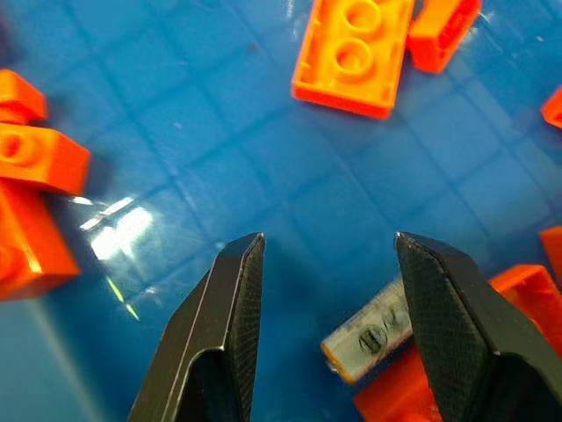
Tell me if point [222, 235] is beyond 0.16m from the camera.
no
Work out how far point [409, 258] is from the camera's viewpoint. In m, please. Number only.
0.098
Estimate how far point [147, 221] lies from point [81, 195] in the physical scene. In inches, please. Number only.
1.0
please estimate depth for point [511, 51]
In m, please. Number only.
0.134
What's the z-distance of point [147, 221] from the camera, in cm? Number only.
11.5
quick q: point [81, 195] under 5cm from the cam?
no
